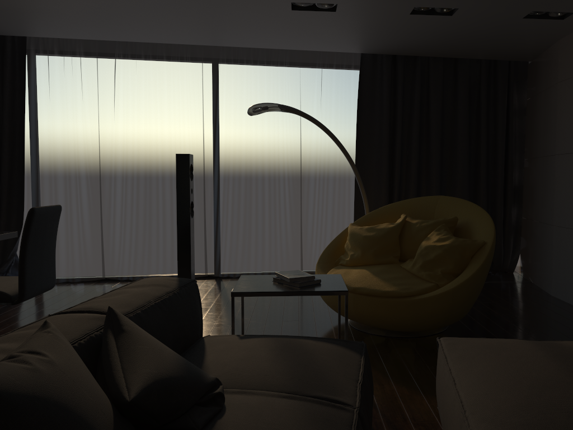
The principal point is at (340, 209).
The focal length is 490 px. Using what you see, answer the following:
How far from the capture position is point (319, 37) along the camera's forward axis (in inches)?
186

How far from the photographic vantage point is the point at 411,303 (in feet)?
10.8

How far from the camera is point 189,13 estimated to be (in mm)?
4054

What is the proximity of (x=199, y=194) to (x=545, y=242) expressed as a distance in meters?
3.78

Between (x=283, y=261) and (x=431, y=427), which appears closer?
(x=431, y=427)

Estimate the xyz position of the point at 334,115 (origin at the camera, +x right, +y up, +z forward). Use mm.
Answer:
(-66, 1111, 5756)

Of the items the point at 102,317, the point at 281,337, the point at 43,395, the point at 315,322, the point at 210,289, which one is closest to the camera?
the point at 43,395

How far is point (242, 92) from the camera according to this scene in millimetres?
5543

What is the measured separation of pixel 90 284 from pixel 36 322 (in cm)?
410

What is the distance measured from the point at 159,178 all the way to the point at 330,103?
6.97ft

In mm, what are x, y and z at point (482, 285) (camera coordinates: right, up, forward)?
(987, -522, 3423)

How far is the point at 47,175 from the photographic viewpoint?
529cm

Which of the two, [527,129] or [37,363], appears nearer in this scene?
[37,363]

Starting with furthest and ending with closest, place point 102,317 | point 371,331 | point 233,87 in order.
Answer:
point 233,87
point 371,331
point 102,317

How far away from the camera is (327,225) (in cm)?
588

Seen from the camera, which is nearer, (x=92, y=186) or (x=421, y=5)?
(x=421, y=5)

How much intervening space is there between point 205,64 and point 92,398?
4.91 metres

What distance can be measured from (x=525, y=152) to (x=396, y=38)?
2195mm

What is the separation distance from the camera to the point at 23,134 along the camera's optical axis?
16.6ft

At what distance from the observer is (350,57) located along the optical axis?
5.80m

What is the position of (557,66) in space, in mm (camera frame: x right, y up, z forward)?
(2115, 1394, 4794)

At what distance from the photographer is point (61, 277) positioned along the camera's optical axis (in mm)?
5343

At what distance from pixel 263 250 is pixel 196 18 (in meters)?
2.61
